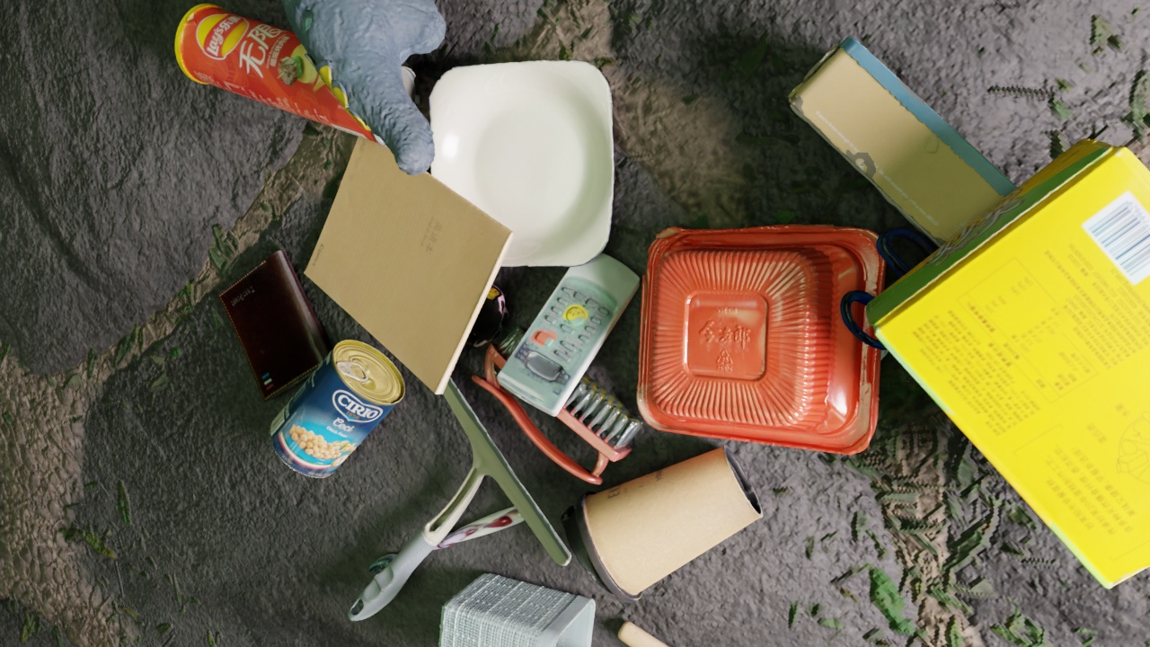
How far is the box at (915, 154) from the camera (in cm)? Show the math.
Edges: (814, 66), (977, 218)
Actual size across the line of sight ~ 14.9 cm
Apparent size = sqrt((977 - 814)**2 + (218 - 66)**2) = 223 px
Focal length ~ 820 px
Depth = focal length * actual size / apparent size = 820 * 14.9 / 223 = 54.8 cm
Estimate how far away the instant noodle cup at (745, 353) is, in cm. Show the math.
Edges: (638, 353), (880, 353)
Actual size across the line of sight ~ 17.6 cm
Apparent size = 880 - 638 = 242 px
Depth = focal length * actual size / apparent size = 820 * 17.6 / 242 = 59.6 cm
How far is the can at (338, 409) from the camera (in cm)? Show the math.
Edges: (385, 355), (284, 463)
Actual size across the line of sight ~ 13.5 cm
Apparent size = sqrt((385 - 284)**2 + (463 - 355)**2) = 148 px
Depth = focal length * actual size / apparent size = 820 * 13.5 / 148 = 74.8 cm
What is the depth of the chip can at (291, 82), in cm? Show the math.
Edges: (181, 71), (377, 137)
Actual size across the line of sight ~ 18.2 cm
Apparent size = sqrt((377 - 181)**2 + (137 - 71)**2) = 207 px
Depth = focal length * actual size / apparent size = 820 * 18.2 / 207 = 72.1 cm
